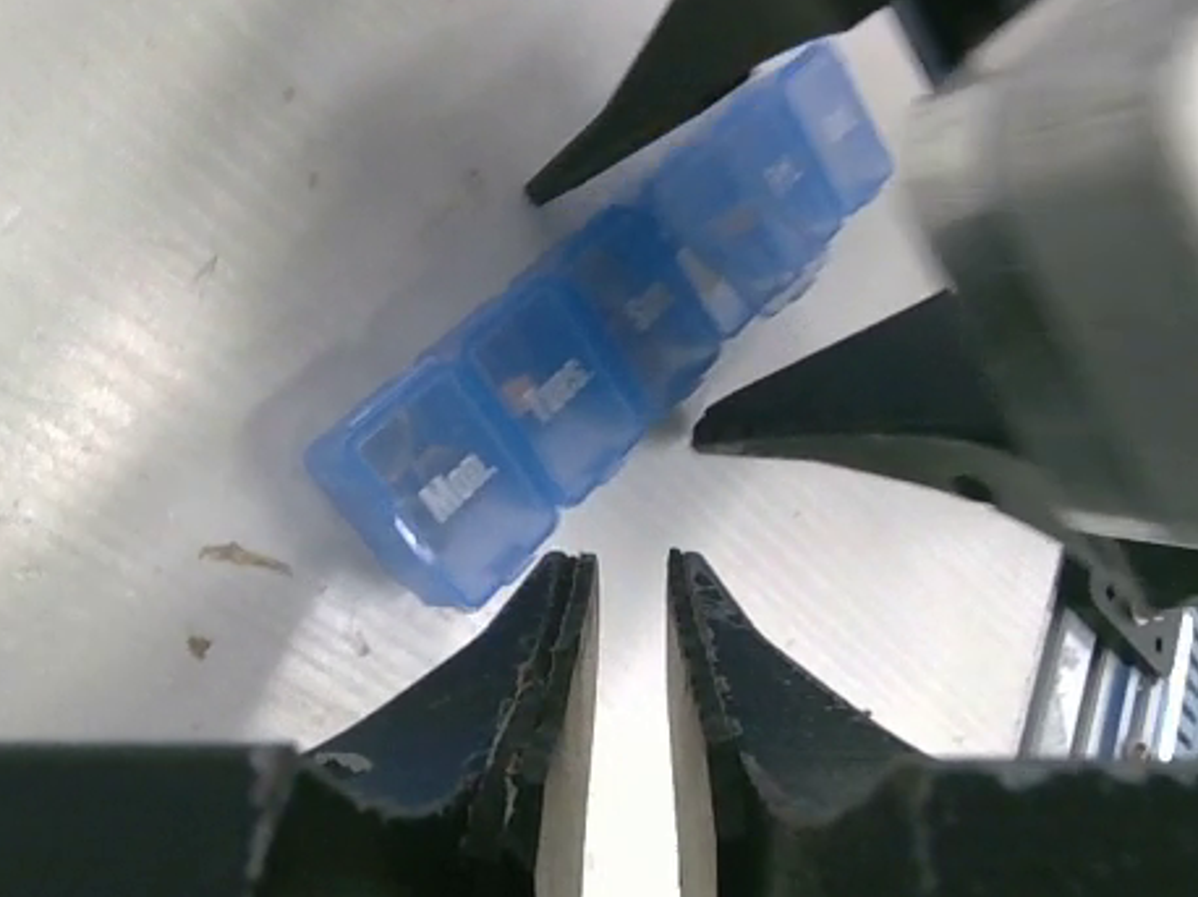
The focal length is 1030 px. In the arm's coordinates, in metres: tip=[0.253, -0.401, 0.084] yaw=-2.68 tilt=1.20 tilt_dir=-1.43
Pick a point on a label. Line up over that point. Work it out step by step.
Label: pixel (451, 490)
Where the gripper would land: (473, 589)
Error right in the image ≈ -0.007 m
Error up in the image ≈ 0.018 m
Image right, in the arm's axes = (cos(yaw), sin(yaw)) = (cos(-2.68), sin(-2.68)) = (-0.895, -0.445)
Image up, in the arm's axes = (-sin(yaw), cos(yaw)) = (0.445, -0.895)
Move = error right × image right + error up × image up = -0.007 × (-0.895, -0.445) + 0.018 × (0.445, -0.895) = (0.014, -0.013) m
New position = tip + move = (0.253, -0.401) + (0.014, -0.013) = (0.267, -0.414) m
Distance to move = √(0.014² + (-0.013)²) = 0.019 m
Lined up before the move (within 0.02 m)? 0.019 < 0.02, so yes
